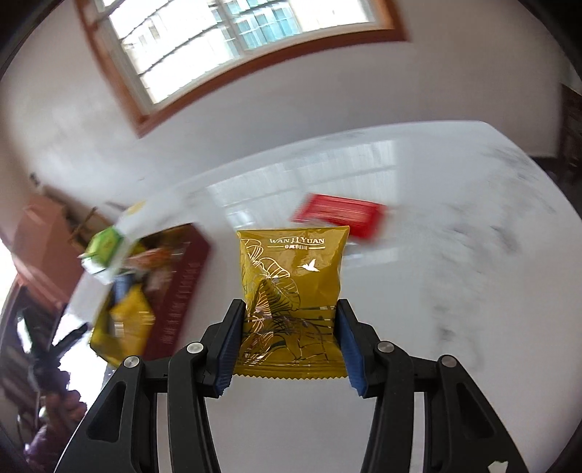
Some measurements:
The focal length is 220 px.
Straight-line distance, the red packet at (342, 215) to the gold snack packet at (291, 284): 17 centimetres.
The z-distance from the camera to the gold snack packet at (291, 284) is 11 centimetres.
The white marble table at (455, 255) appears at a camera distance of 18 centimetres.
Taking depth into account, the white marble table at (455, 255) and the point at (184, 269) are 32 centimetres apart.
